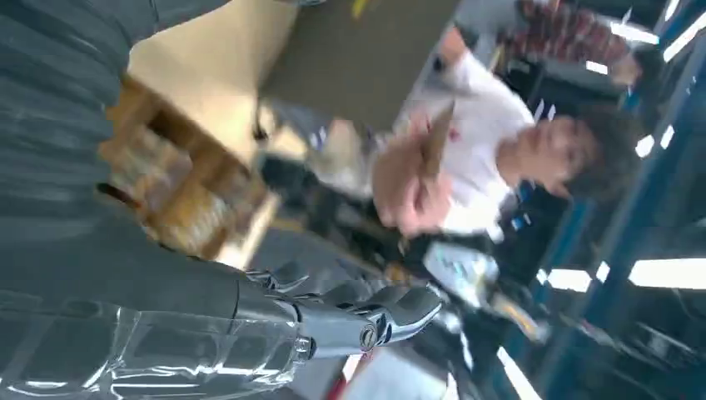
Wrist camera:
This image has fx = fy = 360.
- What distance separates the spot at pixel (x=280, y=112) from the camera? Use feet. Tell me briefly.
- Estimated at 1.9 feet.
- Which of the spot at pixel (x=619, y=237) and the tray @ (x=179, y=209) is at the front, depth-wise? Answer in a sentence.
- The tray @ (x=179, y=209) is nearer the lens.
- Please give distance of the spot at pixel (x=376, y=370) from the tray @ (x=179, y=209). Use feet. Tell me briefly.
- Estimated: 22.2 feet.
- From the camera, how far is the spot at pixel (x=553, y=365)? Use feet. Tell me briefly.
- Estimated at 11.9 feet.
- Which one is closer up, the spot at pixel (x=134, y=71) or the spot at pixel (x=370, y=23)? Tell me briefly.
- The spot at pixel (x=134, y=71), I think.
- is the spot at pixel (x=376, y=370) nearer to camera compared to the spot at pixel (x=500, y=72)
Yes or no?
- No.
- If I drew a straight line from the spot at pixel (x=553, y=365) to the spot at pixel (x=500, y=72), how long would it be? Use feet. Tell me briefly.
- 9.6 feet
